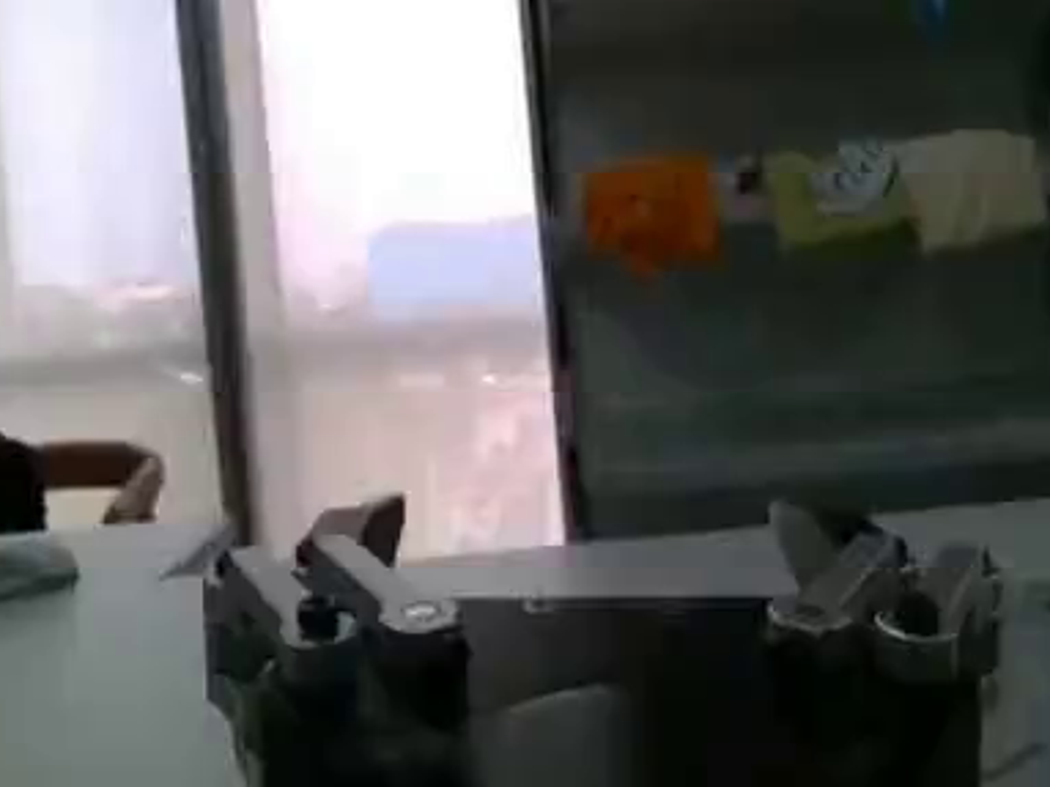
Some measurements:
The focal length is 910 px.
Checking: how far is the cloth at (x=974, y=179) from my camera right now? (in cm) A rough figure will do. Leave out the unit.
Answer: 125
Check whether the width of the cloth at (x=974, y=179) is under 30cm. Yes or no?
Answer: yes
